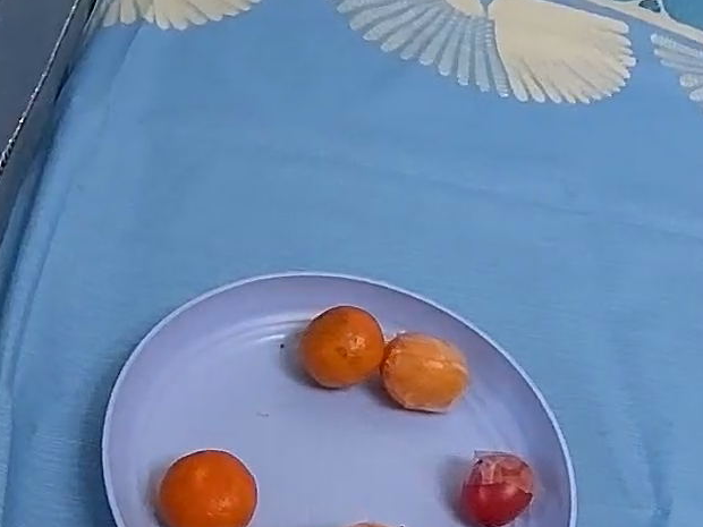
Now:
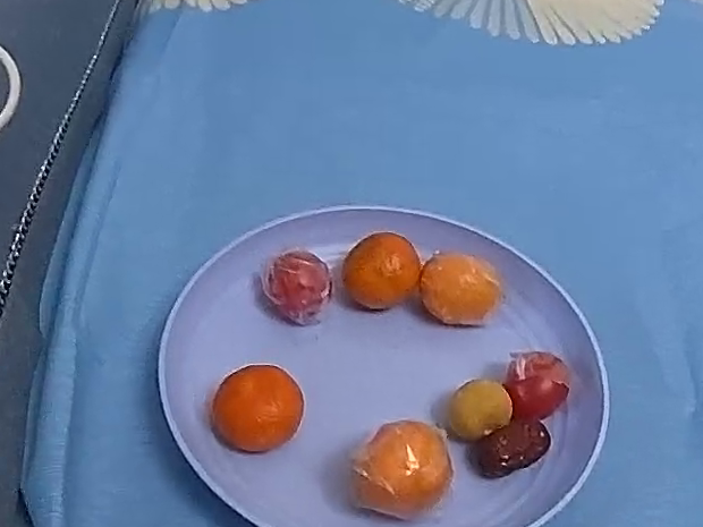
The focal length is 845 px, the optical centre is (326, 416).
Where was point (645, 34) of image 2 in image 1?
[614, 97]
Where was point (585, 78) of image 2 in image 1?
[553, 142]
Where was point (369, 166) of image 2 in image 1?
[328, 222]
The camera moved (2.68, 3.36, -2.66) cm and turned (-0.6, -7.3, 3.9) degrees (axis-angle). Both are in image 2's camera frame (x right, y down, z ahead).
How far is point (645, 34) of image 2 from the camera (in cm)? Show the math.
Same point in image 1: (614, 97)
Lens distortion: too large to triangulate
Depth ≈ 58.9 cm
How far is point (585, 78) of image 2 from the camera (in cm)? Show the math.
Same point in image 1: (553, 142)
Lens distortion: too large to triangulate
Depth ≈ 54.8 cm
